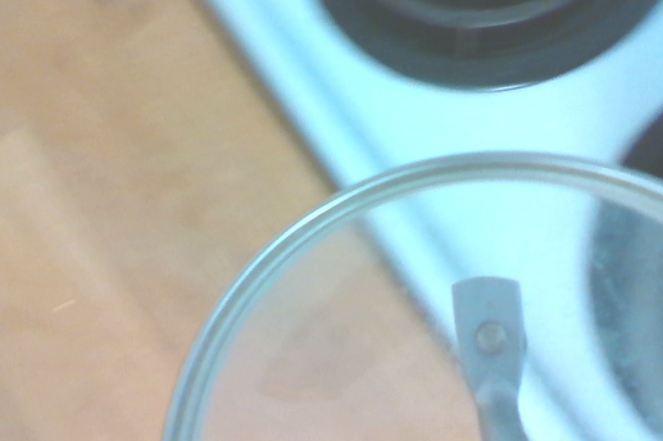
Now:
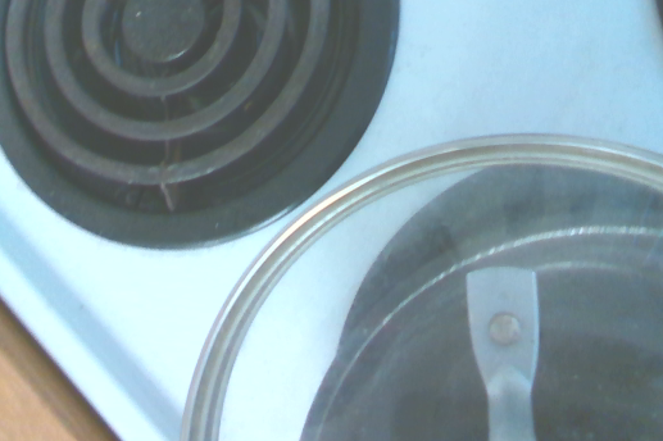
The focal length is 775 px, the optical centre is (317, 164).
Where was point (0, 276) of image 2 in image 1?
[293, 89]
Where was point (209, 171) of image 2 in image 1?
[512, 22]
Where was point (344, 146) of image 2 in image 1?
[639, 20]
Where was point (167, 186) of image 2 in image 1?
[463, 31]
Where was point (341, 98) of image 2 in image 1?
out of view
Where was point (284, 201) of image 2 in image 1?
[574, 60]
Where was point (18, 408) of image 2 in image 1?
[305, 200]
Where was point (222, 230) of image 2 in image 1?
[510, 77]
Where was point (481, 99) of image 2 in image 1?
out of view
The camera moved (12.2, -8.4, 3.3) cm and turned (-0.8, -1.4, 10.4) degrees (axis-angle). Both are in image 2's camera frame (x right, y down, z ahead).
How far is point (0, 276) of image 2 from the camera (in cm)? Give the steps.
Same point in image 1: (293, 89)
Lens distortion: small
With the camera's turn undone = (293, 89) rotated by (0.8, 1.4, -10.4) degrees = (298, 82)
Disparity in x = 298 - 0 = 298 px
Pixels from centre = 298 - 317 = -19 px
Depth = (focal length × move right - pixels from centre × move ahead) / disparity = (775 × 12.2 - (-19) × 3.3) / 298 = (9455 - (-62.7)) / 298 = 9517.7 / 298 = 31.9 cm
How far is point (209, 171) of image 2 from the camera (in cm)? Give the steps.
Same point in image 1: (512, 22)
Lens distortion: small
With the camera's turn undone = (512, 22) rotated by (0.8, 1.4, -10.4) degrees = (503, -25)
Disparity in x = 503 - 209 = 294 px
Pixels from centre = 503 - 317 = 186 px
Depth = (focal length × move right - pixels from centre × move ahead) / disparity = (775 × 12.2 - 186 × 3.3) / 294 = (9455 - 613.8) / 294 = 8841.2 / 294 = 30.1 cm
